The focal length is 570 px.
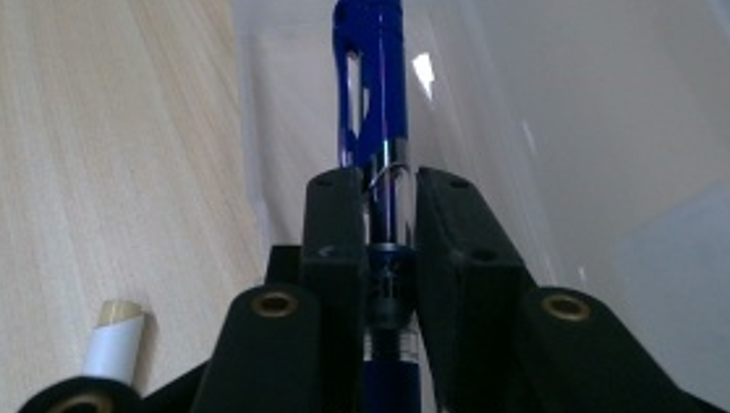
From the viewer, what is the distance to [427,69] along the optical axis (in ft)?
0.633

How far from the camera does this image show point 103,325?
15.1cm

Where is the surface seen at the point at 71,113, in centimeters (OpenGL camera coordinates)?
(-9.7, 3.1, -18.1)

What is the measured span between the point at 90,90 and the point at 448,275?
160mm

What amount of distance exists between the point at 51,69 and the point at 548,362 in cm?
19.1

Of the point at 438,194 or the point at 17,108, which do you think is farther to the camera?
the point at 17,108

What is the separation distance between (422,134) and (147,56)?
9.9 centimetres

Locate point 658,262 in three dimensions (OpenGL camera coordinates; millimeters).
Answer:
(58, -11, -117)

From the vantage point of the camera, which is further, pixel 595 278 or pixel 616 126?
pixel 616 126

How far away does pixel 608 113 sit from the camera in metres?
0.189

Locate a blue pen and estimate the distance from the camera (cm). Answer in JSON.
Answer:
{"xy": [372, 79], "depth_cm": 10.1}

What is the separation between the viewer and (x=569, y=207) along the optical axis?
175mm

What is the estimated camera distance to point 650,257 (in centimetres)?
11.9

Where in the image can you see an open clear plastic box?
(590, 121)

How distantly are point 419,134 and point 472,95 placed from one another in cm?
2.4

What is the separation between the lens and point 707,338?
0.351ft

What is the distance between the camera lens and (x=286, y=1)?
0.202 metres

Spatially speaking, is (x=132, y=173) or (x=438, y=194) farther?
(x=132, y=173)

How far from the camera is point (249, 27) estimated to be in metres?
0.197
